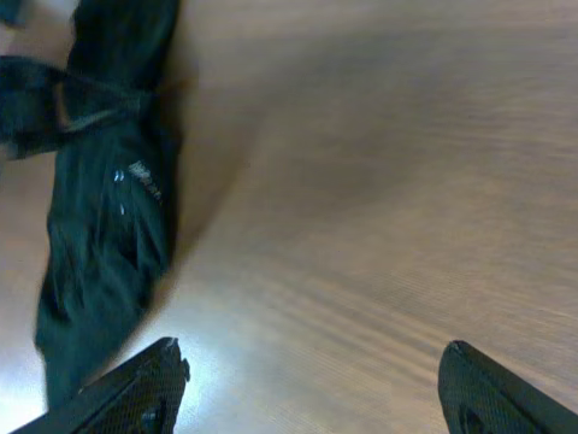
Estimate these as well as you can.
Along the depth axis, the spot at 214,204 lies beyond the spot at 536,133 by 143 mm.
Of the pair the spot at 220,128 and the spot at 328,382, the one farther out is the spot at 220,128.
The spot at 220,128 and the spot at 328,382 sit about 283 mm from each other.
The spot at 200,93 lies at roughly 469 mm from the camera.
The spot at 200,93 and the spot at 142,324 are 268 mm apart.
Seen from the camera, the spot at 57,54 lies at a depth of 710 mm.
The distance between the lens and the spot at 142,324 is 411 mm.
